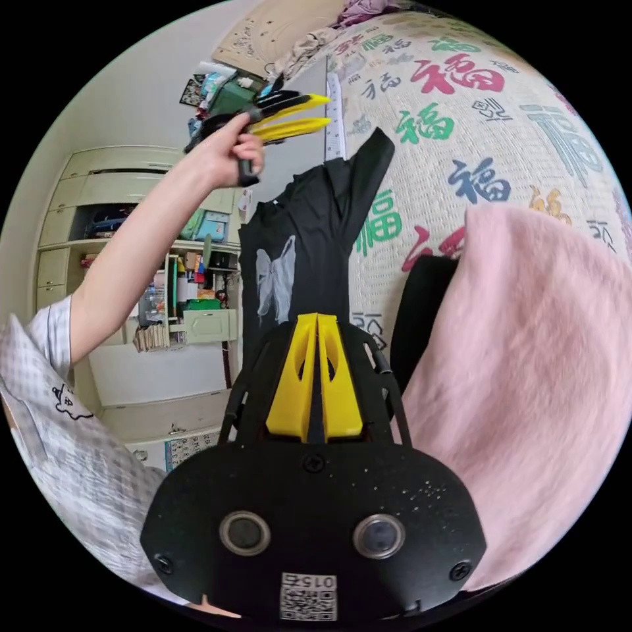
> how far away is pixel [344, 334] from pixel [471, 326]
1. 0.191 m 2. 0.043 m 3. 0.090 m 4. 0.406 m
3
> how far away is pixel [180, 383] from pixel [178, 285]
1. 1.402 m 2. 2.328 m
1
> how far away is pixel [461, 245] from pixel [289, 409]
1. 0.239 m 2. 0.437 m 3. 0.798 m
1
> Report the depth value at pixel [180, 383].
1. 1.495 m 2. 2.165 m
2
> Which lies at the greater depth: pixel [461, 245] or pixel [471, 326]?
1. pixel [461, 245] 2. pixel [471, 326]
1
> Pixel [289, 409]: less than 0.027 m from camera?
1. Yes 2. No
2
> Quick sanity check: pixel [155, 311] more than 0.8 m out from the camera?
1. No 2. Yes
2
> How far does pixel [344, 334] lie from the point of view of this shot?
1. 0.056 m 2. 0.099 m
2
